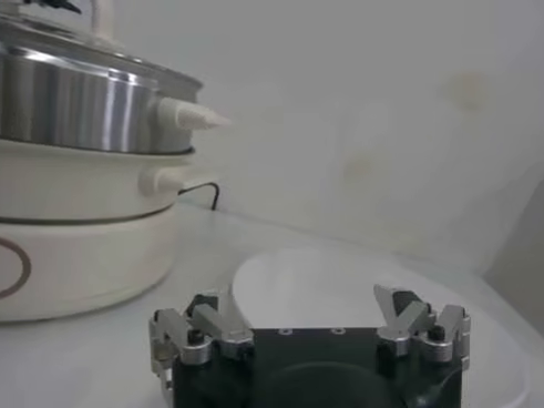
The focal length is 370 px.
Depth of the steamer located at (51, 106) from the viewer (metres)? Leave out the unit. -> 0.257
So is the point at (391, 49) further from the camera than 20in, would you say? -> yes
